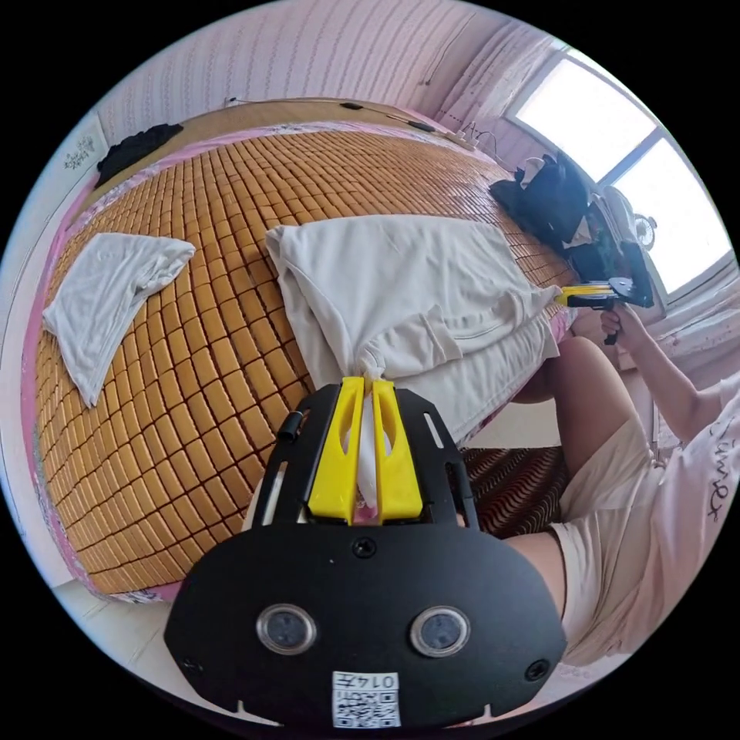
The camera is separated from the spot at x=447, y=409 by 0.277 metres.
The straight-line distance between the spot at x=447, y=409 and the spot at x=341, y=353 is 0.158 metres.
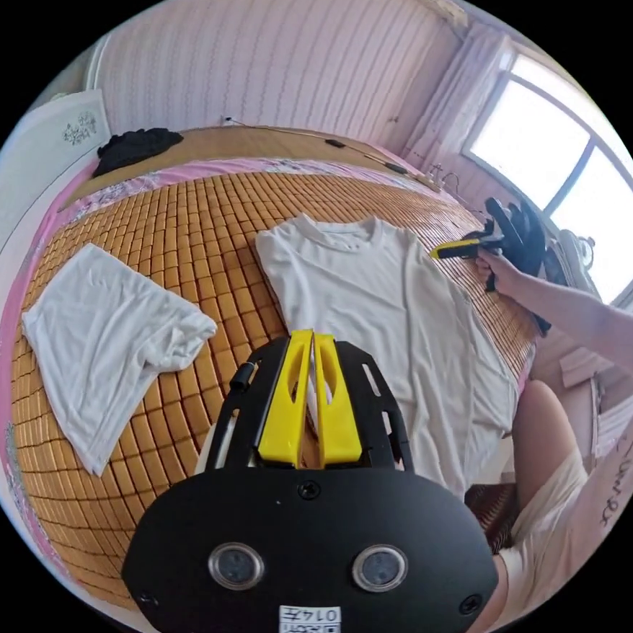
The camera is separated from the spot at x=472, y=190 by 1.476 metres.
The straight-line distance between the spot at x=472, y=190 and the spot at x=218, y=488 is 2.563 metres.
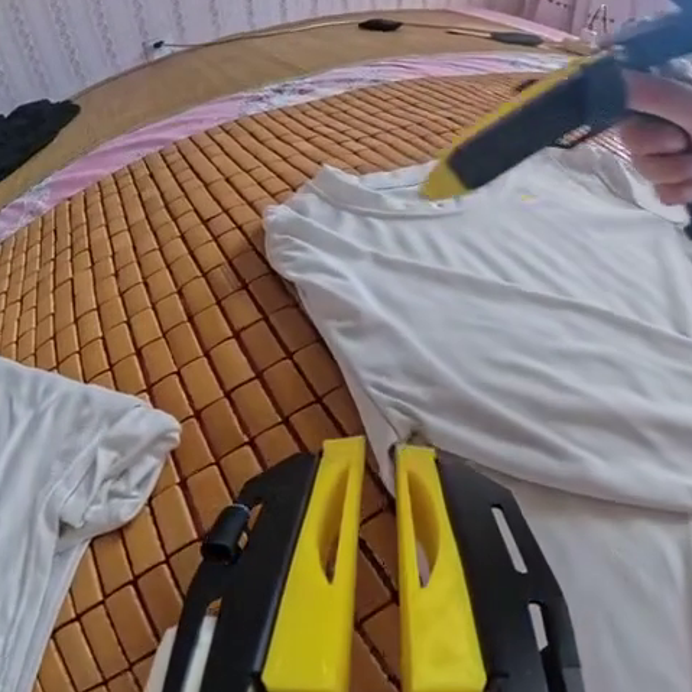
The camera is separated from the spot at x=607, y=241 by 0.374 metres.
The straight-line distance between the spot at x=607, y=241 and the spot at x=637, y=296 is 0.086 metres.
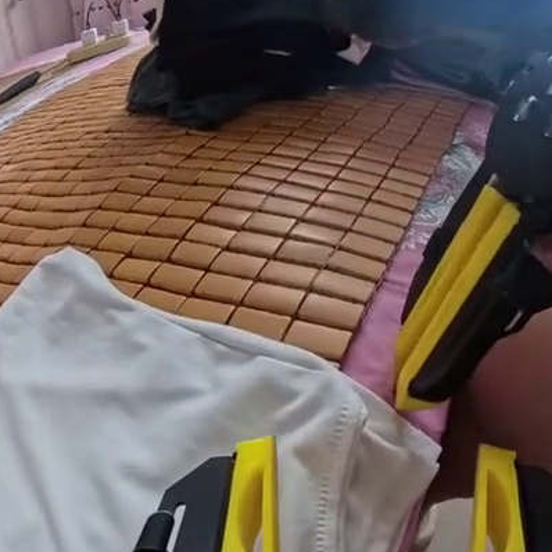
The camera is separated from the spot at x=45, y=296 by 0.335 metres.
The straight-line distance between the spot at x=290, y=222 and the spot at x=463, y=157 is 0.279 metres.
